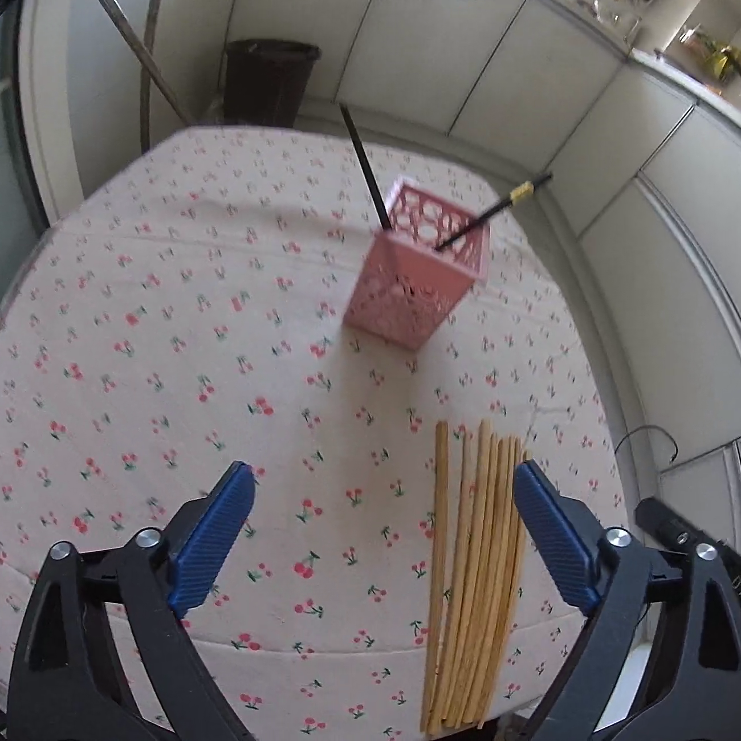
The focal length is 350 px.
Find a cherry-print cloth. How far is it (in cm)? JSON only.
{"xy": [172, 338], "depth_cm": 22.4}
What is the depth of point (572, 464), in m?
0.293
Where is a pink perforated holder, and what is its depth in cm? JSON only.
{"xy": [409, 286], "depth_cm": 23.0}
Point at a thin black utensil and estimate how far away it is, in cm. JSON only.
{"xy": [529, 186], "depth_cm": 21.9}
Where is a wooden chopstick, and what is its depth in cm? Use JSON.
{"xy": [441, 492], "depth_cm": 23.7}
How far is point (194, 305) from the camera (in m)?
0.242
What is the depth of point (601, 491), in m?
0.290
